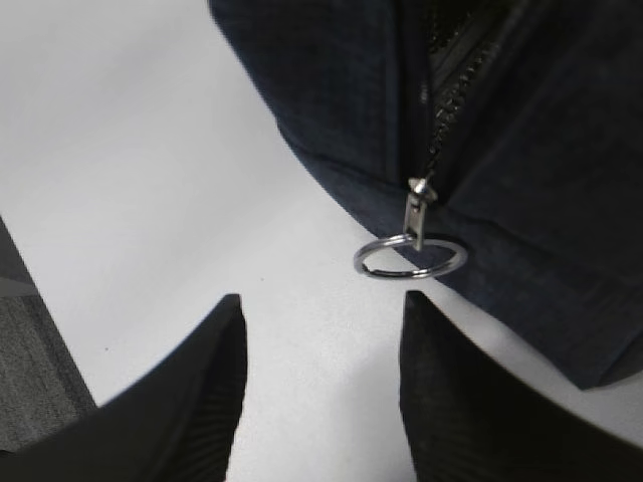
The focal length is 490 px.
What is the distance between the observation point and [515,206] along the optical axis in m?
0.097

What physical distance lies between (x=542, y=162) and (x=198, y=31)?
0.789 ft

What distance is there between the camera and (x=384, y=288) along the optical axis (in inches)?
7.94

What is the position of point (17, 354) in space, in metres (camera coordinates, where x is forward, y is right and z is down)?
(1.105, -0.681, 0.294)

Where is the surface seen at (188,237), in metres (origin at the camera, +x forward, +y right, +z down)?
(0.233, -0.064, 0.007)

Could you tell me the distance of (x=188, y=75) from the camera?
0.267m

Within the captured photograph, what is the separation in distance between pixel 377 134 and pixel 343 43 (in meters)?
0.022

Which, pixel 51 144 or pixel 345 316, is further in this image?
pixel 51 144

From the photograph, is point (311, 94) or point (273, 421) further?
point (273, 421)

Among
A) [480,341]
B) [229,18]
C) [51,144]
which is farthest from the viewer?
[51,144]

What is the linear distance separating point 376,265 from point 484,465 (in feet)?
0.473

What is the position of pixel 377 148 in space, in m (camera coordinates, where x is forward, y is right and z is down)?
(0.105, 0.011, -0.016)

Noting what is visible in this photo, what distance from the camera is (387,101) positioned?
3.59 inches

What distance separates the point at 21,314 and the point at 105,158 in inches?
42.27

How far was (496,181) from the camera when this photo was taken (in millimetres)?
93

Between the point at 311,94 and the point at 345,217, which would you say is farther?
the point at 345,217

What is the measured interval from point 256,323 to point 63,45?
21.8 centimetres

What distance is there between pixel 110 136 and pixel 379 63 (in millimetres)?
222

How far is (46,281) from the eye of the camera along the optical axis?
246mm

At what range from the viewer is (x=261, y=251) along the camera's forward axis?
0.220 m

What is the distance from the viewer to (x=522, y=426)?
2.65 inches

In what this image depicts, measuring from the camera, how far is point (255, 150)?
239 mm

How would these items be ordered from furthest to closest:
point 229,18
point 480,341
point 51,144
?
point 51,144 → point 480,341 → point 229,18
